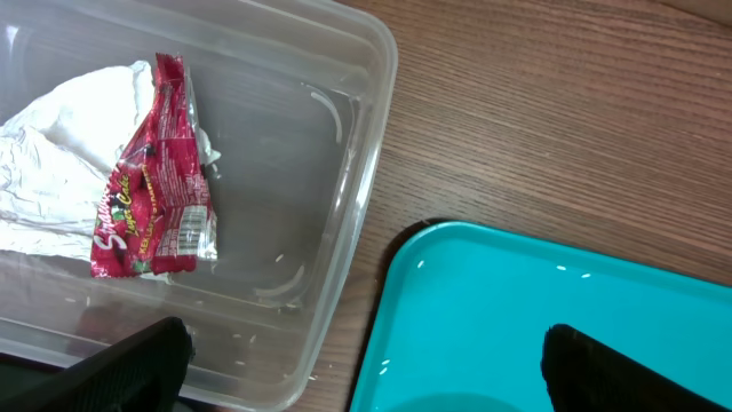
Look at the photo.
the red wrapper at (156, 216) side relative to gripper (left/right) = left
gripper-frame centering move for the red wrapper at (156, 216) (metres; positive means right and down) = [-0.127, 0.031]
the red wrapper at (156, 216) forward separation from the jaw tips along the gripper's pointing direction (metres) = 0.126
